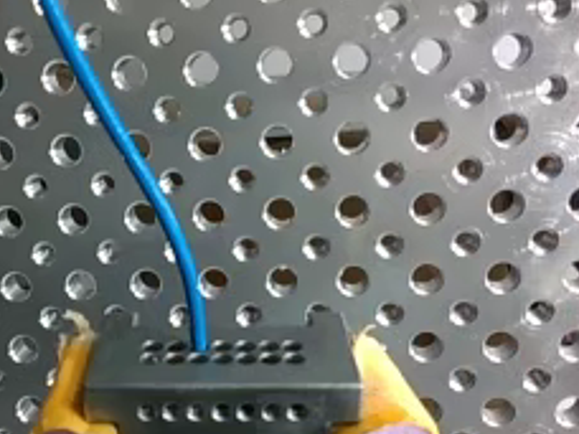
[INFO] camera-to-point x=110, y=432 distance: 4.7 inches
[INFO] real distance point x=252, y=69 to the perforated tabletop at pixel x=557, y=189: 3.4 inches
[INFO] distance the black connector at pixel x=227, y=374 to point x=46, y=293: 4.7 inches
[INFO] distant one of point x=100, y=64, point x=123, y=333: Point x=100, y=64
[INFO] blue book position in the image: Not in frame
